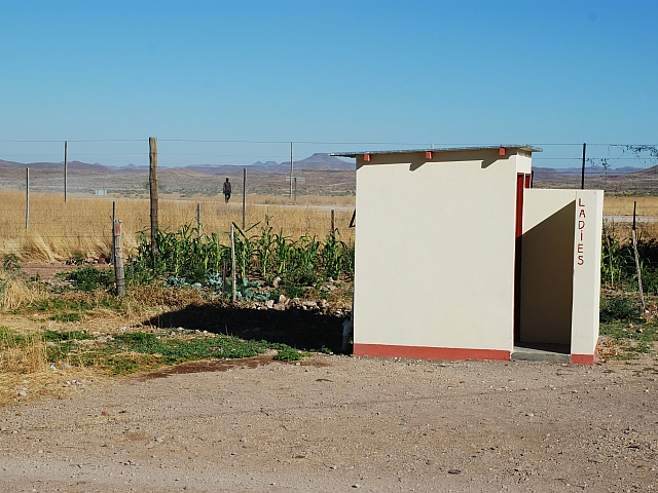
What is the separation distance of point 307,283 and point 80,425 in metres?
9.17

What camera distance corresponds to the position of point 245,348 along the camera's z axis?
11.3m

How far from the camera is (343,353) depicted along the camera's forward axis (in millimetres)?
11280

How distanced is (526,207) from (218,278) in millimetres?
7193

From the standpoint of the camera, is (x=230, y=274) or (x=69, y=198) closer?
(x=230, y=274)

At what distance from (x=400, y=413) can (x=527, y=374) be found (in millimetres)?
2399

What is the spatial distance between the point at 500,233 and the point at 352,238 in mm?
11844

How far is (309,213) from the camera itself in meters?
32.7

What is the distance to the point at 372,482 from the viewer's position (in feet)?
20.6

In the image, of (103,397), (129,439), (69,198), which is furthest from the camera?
(69,198)

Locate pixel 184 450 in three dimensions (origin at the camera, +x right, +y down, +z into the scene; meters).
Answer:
(-1.17, 1.65, 7.04)

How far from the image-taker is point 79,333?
12173 millimetres

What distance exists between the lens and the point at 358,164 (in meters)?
10.9

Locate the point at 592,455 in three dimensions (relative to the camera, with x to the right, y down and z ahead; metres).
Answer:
(2.10, 1.67, 6.90)

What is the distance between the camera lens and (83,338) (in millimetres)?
11819

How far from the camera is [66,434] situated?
7.48m

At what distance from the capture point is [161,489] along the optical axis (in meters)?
6.07

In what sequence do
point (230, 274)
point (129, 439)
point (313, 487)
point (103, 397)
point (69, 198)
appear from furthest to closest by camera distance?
point (69, 198) → point (230, 274) → point (103, 397) → point (129, 439) → point (313, 487)

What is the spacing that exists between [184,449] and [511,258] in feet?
16.5

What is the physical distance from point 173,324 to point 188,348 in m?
2.02

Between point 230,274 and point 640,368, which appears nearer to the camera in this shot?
point 640,368

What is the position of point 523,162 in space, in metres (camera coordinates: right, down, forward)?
(2.49, -1.07, 11.10)

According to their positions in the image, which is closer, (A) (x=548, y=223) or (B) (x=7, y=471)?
(B) (x=7, y=471)
